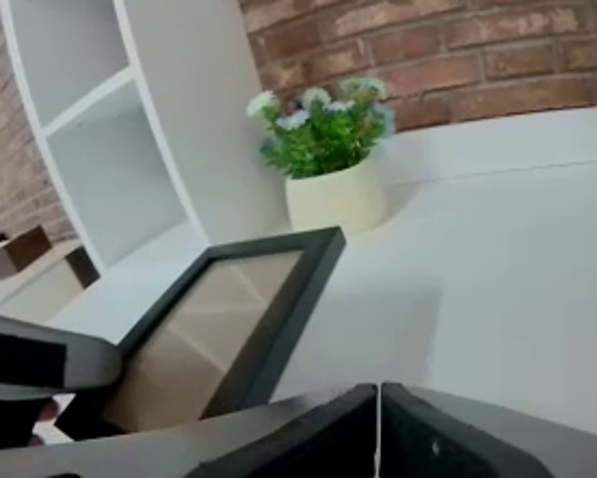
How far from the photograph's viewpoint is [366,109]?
1.186 ft

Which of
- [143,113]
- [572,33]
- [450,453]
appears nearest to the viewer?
[450,453]

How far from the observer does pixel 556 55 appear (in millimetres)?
351

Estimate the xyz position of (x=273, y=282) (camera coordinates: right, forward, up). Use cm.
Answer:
(-1.3, 16.9, -2.2)

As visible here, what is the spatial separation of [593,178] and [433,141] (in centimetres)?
22.8

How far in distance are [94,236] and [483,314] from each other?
22.43 inches

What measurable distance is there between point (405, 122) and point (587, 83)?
30.7 cm

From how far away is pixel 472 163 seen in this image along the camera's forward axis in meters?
0.419

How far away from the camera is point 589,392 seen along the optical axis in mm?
121

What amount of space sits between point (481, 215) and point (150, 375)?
0.330m

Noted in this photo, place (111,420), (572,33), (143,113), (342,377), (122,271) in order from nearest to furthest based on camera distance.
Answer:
(111,420) → (342,377) → (572,33) → (122,271) → (143,113)

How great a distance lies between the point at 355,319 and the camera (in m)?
0.251

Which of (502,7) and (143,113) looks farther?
(143,113)

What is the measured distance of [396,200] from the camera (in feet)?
1.404

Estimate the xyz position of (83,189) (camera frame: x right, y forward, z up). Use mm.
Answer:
(-354, 509, 77)

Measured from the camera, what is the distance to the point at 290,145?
0.370 metres

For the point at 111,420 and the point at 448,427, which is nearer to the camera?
the point at 448,427

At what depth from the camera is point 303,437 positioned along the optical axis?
0.076 meters

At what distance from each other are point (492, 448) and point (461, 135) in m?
0.447

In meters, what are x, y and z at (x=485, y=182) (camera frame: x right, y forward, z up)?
(0.248, 0.385, 0.076)

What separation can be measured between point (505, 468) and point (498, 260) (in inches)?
9.15

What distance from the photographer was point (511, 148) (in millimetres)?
385
